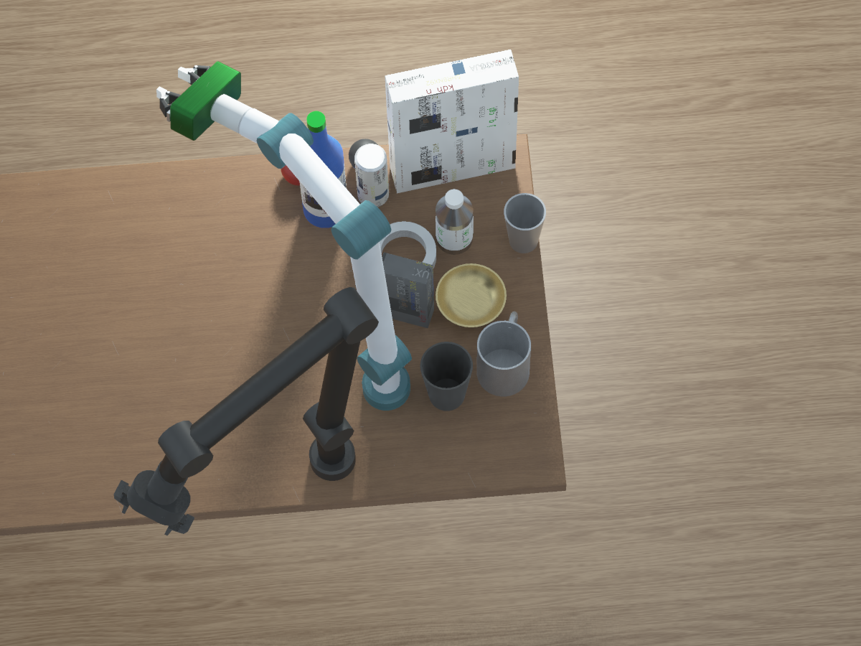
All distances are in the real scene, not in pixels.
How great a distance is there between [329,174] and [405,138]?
1.272 feet

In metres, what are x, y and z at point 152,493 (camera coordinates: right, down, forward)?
(-0.407, 0.250, 3.611)

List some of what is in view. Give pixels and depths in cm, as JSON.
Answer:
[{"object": "bottle", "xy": [454, 222], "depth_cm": 403.4}, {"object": "cup", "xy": [446, 374], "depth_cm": 401.7}]

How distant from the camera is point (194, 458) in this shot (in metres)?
3.49

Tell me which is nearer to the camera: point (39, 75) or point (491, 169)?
point (491, 169)

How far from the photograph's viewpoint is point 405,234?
4.14m

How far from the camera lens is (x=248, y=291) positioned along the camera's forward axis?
4105mm

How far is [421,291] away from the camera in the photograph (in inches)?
155.48

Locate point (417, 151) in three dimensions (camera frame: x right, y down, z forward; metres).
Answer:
(-0.022, -0.282, 4.066)

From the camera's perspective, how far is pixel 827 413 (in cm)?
476.0

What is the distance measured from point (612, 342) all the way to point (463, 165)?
80.8cm

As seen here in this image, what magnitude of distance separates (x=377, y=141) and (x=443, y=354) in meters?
1.15

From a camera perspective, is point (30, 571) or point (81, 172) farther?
point (30, 571)

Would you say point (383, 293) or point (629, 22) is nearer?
point (383, 293)

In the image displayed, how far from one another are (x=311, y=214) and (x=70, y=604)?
985 millimetres

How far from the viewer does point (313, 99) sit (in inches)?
199.69

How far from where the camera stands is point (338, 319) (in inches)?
139.10

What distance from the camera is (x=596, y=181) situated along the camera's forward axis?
498.3 cm
